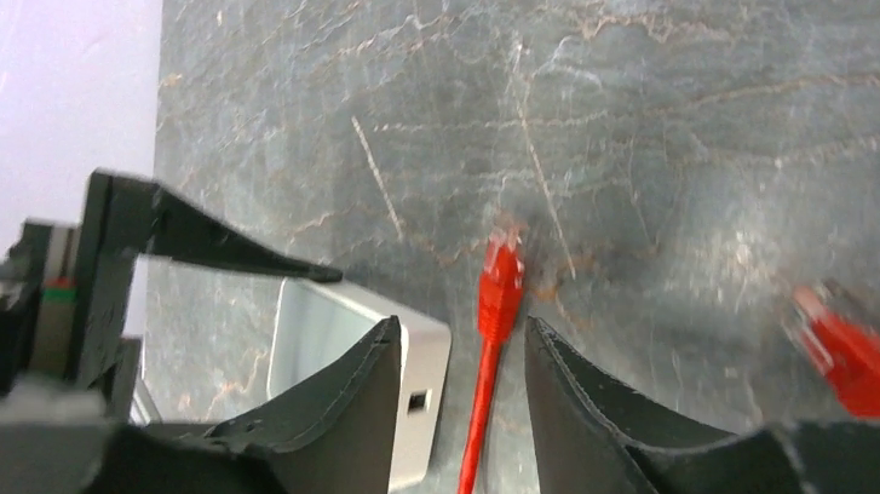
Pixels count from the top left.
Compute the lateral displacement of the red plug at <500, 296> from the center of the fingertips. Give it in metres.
Looks like 0.012 metres to the right.
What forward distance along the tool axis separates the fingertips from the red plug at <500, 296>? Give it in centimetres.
Something like 2.0 centimetres.
